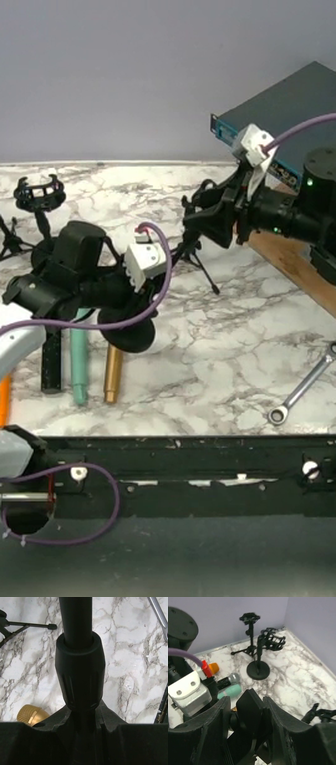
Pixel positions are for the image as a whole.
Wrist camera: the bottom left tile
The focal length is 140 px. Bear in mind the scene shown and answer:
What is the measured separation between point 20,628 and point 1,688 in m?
0.146

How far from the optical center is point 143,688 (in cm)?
33.1

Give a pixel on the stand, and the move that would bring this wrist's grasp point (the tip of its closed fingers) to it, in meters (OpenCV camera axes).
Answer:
(80, 663), offset (-0.005, -0.029, -0.085)

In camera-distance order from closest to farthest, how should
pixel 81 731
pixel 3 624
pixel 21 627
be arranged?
pixel 81 731 → pixel 3 624 → pixel 21 627

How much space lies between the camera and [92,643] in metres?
0.065

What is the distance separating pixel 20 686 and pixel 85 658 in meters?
0.305

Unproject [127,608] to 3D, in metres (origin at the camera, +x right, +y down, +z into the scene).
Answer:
(0.115, -0.194, 0.357)

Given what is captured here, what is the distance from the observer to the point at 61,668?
67 mm

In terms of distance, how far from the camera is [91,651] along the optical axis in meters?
0.063

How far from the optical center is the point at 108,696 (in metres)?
0.328

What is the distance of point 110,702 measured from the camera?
12.84 inches

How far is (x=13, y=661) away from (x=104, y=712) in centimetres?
31.0

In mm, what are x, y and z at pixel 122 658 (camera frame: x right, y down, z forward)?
(97, -57, 340)

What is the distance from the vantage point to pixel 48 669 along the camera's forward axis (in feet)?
1.098

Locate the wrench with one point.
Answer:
(159, 615)

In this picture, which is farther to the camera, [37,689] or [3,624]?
[37,689]

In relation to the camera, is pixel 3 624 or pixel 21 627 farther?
pixel 21 627

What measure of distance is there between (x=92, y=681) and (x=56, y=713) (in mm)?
42

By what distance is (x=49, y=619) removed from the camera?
13.80 inches
